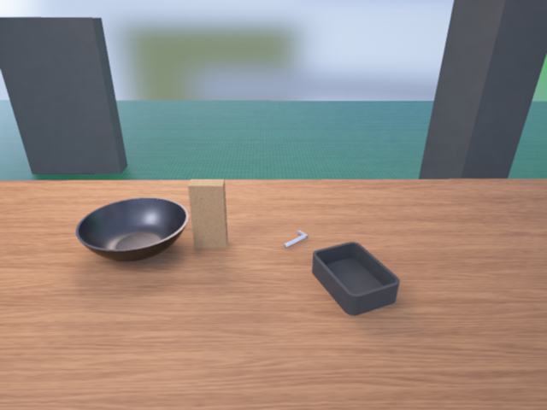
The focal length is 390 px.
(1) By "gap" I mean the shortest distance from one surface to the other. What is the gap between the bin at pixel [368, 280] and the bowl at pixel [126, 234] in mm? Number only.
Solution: 174
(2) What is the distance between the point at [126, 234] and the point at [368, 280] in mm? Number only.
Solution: 348
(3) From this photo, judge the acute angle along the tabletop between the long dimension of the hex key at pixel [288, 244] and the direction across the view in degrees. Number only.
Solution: 42
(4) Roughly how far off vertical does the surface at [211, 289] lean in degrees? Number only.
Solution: 90
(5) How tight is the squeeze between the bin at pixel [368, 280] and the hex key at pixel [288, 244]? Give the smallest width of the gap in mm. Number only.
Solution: 56
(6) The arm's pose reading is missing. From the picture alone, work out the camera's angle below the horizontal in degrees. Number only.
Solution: 27
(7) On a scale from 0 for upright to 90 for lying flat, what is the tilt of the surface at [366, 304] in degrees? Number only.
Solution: 0
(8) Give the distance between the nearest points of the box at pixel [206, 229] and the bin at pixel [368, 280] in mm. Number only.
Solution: 126
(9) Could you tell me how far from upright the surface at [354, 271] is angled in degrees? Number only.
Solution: 90
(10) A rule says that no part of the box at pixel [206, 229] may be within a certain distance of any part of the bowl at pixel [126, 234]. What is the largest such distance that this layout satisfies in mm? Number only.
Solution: 6
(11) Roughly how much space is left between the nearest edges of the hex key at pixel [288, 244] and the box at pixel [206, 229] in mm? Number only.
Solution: 80
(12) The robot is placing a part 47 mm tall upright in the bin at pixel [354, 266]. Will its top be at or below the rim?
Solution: no
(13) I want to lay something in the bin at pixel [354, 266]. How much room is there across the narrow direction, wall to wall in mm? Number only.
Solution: 61
